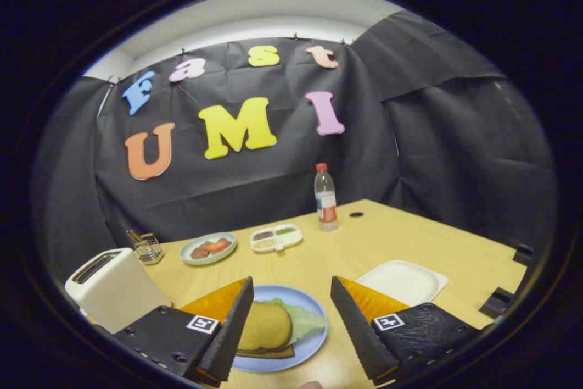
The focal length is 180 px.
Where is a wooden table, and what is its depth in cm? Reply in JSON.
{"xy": [424, 237], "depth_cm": 36.4}
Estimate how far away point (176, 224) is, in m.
0.727
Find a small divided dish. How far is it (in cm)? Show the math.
Pixel: (276, 238)
Edges: (250, 244), (301, 232)
Apparent size = √((301 − 250)² + (244 − 232)²) = 52 px
Actual size ≈ 16.2 cm
Distance from the camera = focal length × actual size ÷ apparent size = 180 × 16.2 ÷ 52 = 56.1 cm
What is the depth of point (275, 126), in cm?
80.3
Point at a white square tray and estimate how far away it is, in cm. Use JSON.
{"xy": [402, 281], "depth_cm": 23.3}
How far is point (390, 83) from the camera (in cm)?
69.0
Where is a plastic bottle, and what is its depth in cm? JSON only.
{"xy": [325, 198], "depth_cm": 52.9}
